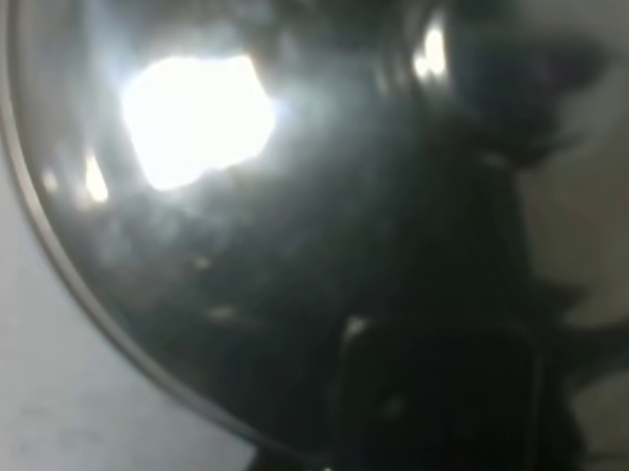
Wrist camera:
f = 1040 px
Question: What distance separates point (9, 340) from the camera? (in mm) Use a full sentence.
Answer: Looking through the camera, point (9, 340) is about 177 mm away.

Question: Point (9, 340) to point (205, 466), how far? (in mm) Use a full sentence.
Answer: From point (9, 340) to point (205, 466) it is 39 mm.

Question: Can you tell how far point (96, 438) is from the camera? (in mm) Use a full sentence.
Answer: Seen from the camera, point (96, 438) lies at a depth of 180 mm.

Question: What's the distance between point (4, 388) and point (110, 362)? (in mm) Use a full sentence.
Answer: Measured in 3D, the distance from point (4, 388) to point (110, 362) is 17 mm.

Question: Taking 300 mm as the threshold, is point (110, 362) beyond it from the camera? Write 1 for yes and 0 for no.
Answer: 0

